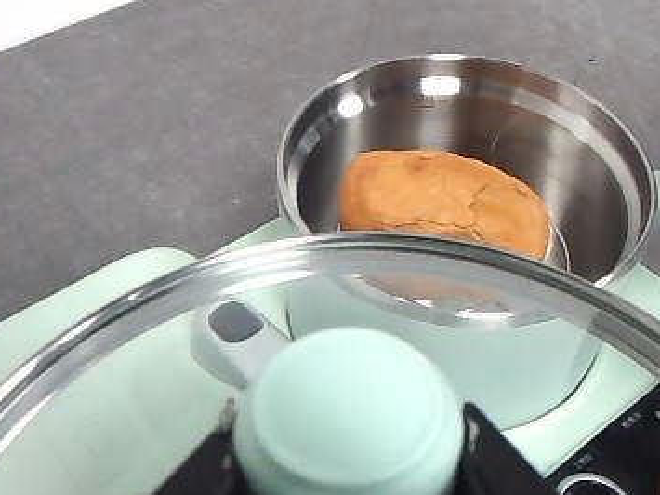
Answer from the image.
Question: Can you tell how far the point at (x=636, y=211) is from the camera in centimeters? Return JSON.
Answer: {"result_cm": 33.4}

Question: Given 20 centimetres, is the point at (x=194, y=384) nearer the camera than that? Return JSON.
Answer: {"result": false}

Question: 4.6 centimetres — is the point at (x=356, y=371) closer than that to the camera? Return JSON.
Answer: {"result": false}

Question: From where the camera stands, is the point at (x=86, y=220) or the point at (x=361, y=300) closer? Return JSON.
Answer: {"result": "point at (x=361, y=300)"}

Question: i need the depth for the point at (x=138, y=17)
Report lengths in centimeters. Return JSON.
Answer: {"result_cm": 67.3}

Question: Report the depth value at the point at (x=170, y=211). Report lengths in centimeters. Return JSON.
Answer: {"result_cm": 52.9}

